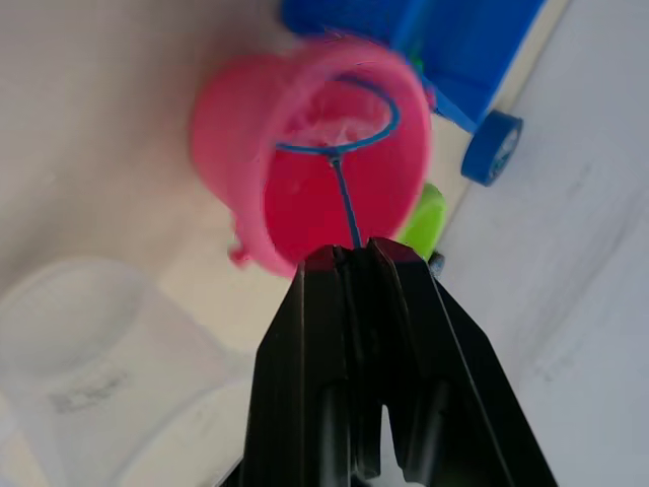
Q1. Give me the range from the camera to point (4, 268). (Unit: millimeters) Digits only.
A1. 174

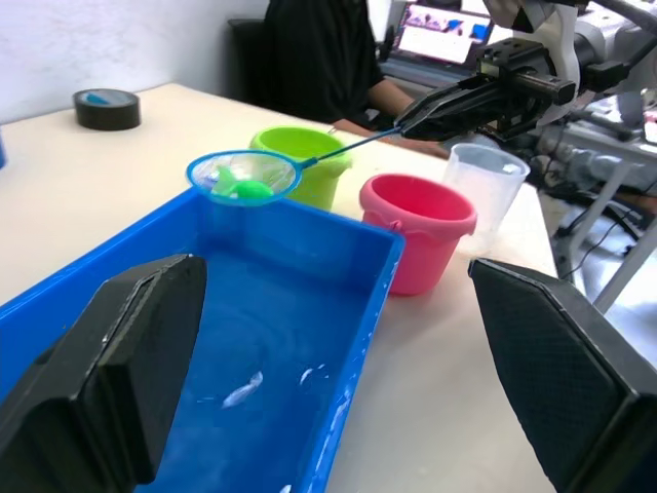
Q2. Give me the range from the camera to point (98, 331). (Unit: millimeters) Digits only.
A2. 61

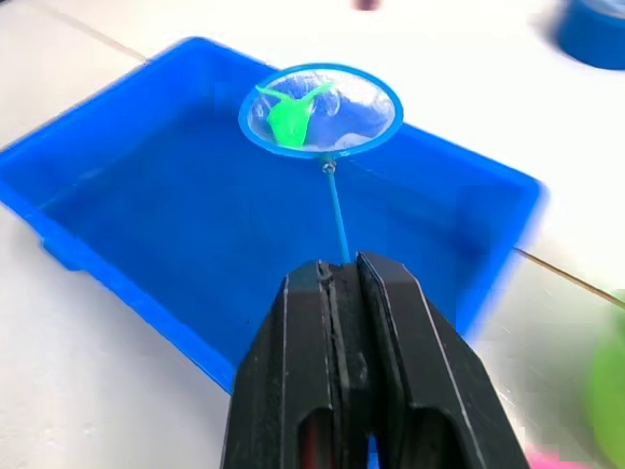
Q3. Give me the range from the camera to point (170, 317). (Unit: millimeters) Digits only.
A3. 219

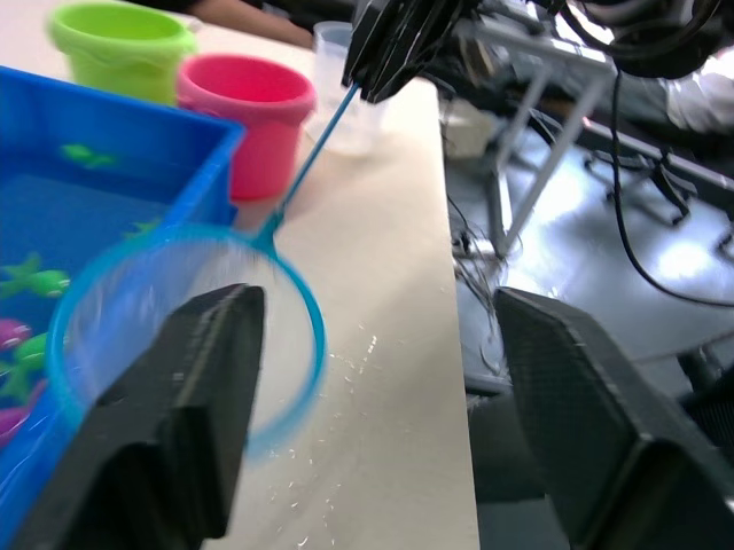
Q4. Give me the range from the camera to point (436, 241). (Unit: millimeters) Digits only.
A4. 410

